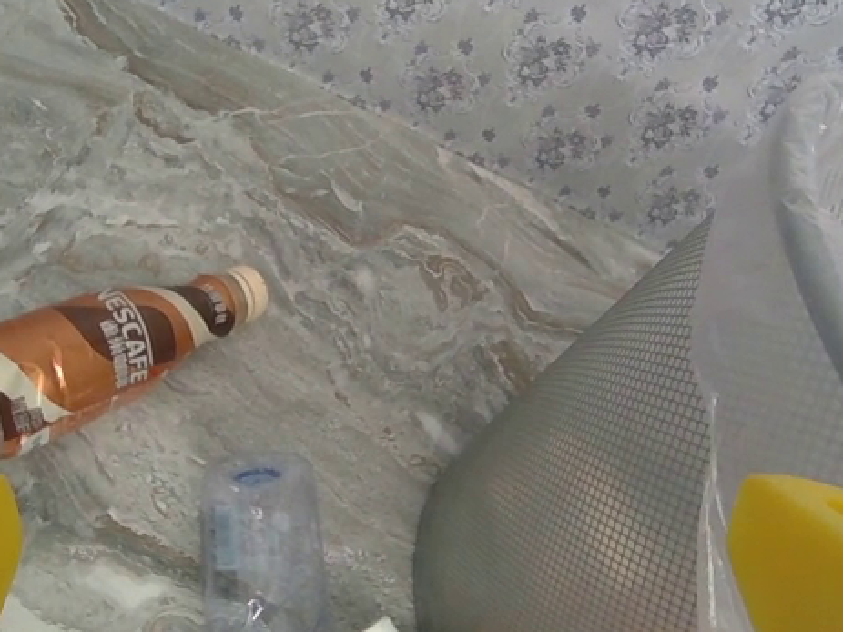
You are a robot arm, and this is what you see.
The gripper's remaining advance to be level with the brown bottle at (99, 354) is 20.0 centimeters.
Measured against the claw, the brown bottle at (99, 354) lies left.
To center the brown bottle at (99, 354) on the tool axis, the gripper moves 12.3 centimeters left and 11.1 centimeters down.
